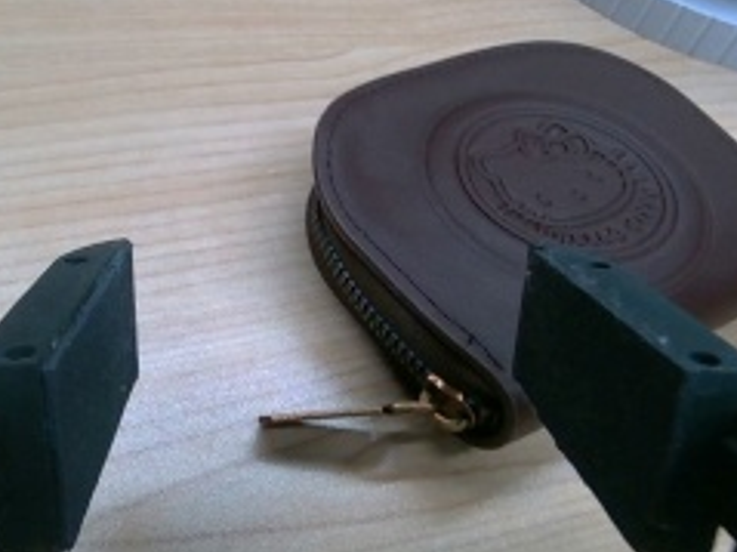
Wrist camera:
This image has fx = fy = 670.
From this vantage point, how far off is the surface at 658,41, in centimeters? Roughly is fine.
26
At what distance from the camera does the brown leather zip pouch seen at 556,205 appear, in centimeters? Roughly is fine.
15
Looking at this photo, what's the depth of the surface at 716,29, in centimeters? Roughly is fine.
25
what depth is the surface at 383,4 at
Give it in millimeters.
241
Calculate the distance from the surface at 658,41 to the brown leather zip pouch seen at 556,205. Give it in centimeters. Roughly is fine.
15
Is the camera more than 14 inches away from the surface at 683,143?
Nope
